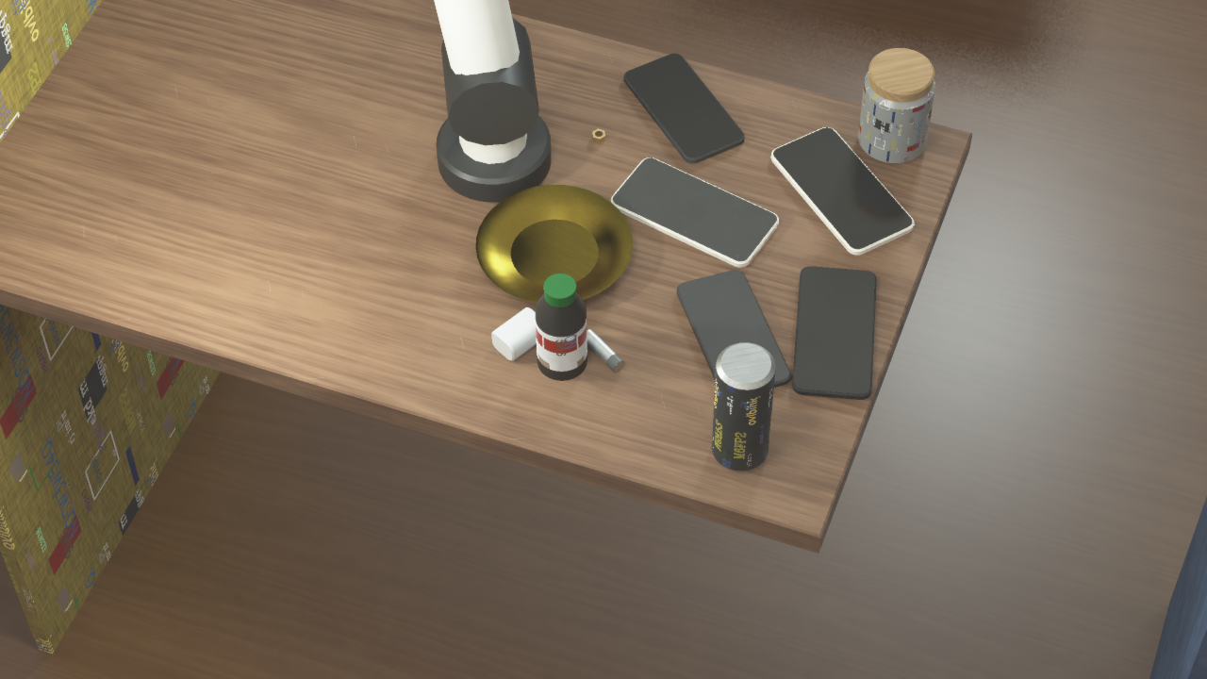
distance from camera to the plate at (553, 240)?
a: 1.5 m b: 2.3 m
b
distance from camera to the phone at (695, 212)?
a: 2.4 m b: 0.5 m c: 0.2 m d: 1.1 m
a
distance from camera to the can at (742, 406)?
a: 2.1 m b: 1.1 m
a
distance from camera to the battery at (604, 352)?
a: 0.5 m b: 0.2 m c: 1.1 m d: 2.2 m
d
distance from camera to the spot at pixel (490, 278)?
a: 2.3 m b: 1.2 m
a
